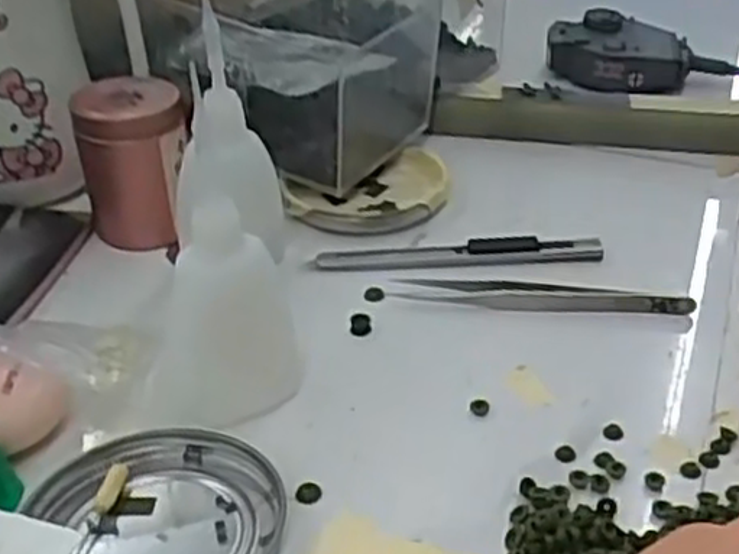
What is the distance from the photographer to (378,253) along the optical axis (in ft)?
1.468

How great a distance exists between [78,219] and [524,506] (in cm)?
25.6

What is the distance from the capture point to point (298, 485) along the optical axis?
1.093 feet

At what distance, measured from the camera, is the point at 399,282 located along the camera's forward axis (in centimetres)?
42.5

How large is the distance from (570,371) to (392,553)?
0.112 m

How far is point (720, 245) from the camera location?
0.446 metres

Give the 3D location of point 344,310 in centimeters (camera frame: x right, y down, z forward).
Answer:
(-0.9, 1.4, 41.0)

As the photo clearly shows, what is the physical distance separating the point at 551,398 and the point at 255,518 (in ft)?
0.385

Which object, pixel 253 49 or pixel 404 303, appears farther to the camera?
pixel 253 49

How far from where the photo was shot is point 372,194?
49.9 centimetres

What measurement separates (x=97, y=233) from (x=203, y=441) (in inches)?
6.12

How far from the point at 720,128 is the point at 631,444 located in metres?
0.242

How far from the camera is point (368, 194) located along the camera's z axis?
0.496 meters

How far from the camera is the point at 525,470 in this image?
0.332 metres

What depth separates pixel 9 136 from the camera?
18.25 inches

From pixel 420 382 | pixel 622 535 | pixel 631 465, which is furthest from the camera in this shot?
pixel 420 382

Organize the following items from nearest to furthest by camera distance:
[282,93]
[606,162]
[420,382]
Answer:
[420,382] → [282,93] → [606,162]

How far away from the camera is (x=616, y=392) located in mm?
371

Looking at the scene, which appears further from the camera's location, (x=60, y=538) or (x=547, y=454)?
(x=547, y=454)

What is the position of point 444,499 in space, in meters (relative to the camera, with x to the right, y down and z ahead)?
(0.025, 0.074, 0.328)

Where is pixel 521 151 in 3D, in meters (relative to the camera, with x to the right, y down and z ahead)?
(0.084, -0.069, 0.537)

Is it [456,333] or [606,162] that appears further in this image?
[606,162]

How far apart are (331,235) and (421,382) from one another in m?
0.108
